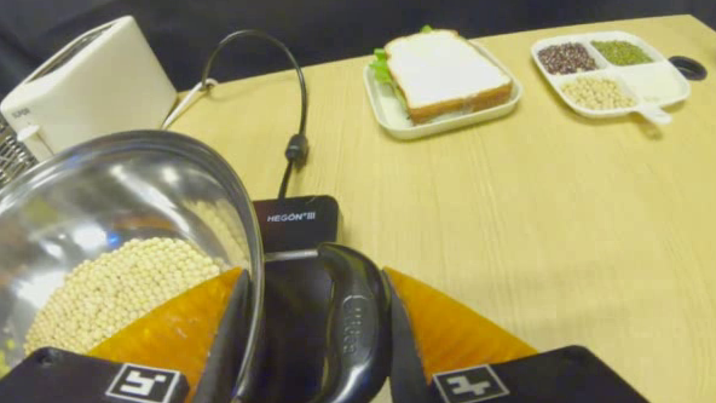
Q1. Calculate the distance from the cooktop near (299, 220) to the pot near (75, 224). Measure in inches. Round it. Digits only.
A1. 6

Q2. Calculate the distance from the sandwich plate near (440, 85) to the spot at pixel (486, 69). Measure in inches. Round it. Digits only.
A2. 2

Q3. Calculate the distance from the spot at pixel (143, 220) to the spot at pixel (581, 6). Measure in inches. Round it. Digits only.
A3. 28

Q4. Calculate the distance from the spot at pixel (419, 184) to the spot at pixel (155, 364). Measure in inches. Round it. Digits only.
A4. 10

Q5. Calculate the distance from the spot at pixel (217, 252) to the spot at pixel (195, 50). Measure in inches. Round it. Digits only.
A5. 19

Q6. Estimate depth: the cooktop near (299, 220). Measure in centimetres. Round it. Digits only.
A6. 23

